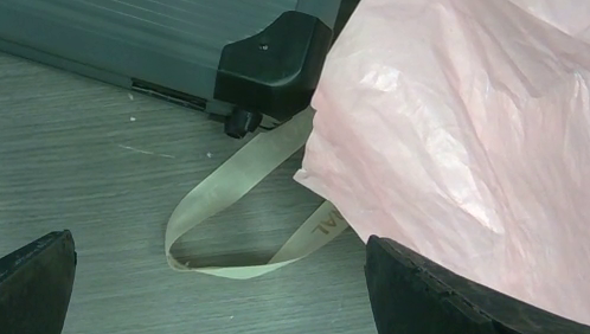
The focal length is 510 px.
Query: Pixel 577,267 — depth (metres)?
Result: The depth is 0.348 metres.
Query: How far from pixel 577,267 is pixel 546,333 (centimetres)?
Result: Around 30.5 centimetres.
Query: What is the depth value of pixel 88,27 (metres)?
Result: It's 0.234 metres away.
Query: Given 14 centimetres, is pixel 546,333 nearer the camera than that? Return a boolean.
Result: True
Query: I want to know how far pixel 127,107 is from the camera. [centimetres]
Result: It's 33.0 centimetres away.
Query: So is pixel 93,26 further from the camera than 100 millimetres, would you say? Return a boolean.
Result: True
